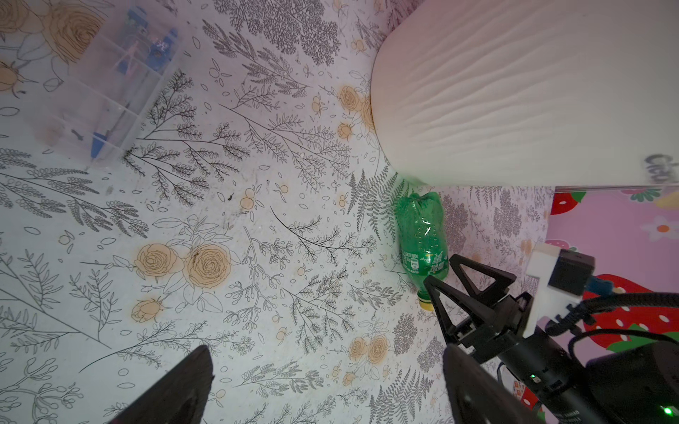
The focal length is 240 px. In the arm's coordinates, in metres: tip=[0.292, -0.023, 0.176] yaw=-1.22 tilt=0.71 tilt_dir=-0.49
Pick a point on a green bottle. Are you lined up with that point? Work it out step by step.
Green bottle: at (418, 211)
Going straight down, the gripper lands at: (235, 276)
Offset right in the image ≈ 0.218 m
Offset up in the image ≈ 0.062 m
Image right, in the arm's axes = (cos(yaw), sin(yaw)) = (cos(-1.22), sin(-1.22)) = (0.344, -0.939)
Image up, in the arm's axes = (-sin(yaw), cos(yaw)) = (0.939, 0.344)
Move = offset right × image right + offset up × image up = 0.218 × (0.344, -0.939) + 0.062 × (0.939, 0.344) = (0.133, -0.183) m
Goal = tip + move = (0.292, -0.023) + (0.133, -0.183) = (0.425, -0.206) m
Distance to move = √(0.133² + (-0.183)²) = 0.226 m
Lined up (within 0.02 m)? 0.226 ≥ 0.02, so no
